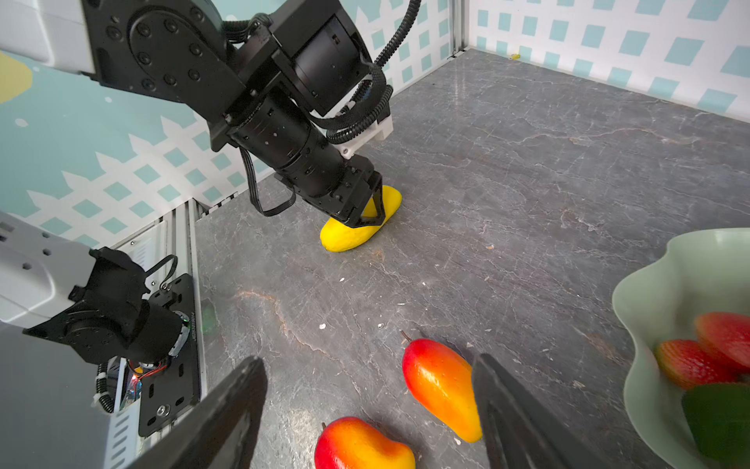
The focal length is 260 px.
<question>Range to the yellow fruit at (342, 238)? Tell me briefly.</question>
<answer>Roughly 35.5 cm.</answer>
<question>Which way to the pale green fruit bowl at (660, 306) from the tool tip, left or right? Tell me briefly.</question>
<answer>The answer is right.</answer>
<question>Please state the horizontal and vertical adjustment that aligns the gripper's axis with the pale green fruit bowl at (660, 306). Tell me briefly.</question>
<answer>It's 23.3 cm to the right and 6.0 cm down.</answer>
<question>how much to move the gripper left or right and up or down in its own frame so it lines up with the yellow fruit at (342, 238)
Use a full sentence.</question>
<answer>The gripper should go 3.9 cm to the left and 8.3 cm down.</answer>
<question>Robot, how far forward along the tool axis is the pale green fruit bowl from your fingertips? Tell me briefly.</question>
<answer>Roughly 10.1 cm ahead of the tips.</answer>
